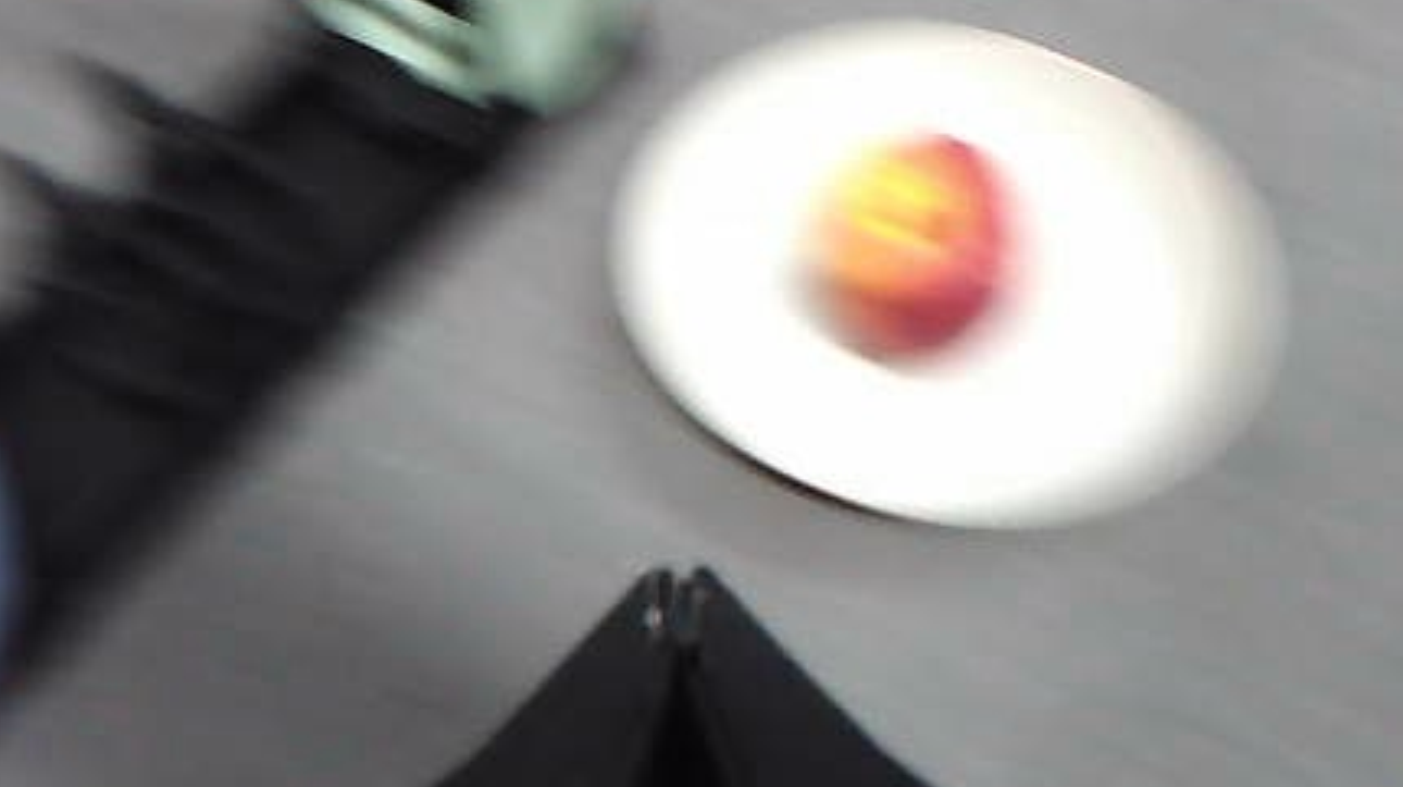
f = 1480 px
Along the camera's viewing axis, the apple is forty-six centimetres out.
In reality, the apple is six centimetres wide.
